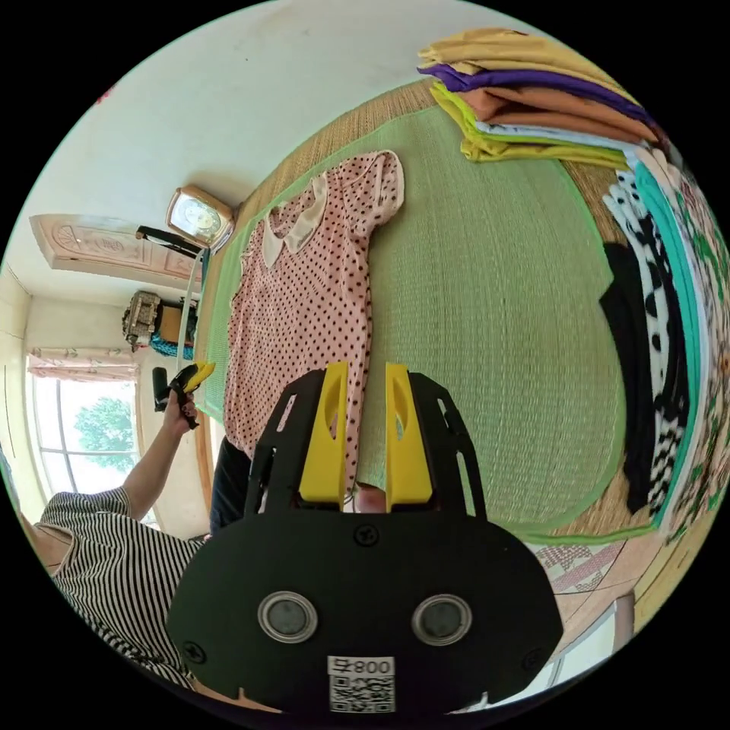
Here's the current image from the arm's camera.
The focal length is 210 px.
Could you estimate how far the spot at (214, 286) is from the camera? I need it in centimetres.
Maybe 74.0 cm.
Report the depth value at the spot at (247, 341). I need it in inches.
It's roughly 18.1 in from the lens.
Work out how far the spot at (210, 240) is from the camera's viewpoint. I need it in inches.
30.8 in or so.
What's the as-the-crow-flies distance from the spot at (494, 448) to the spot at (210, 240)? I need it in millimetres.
I'd say 1316 mm.
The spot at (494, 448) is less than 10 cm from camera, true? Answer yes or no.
no
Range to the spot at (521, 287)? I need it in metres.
I'd say 0.157 m.
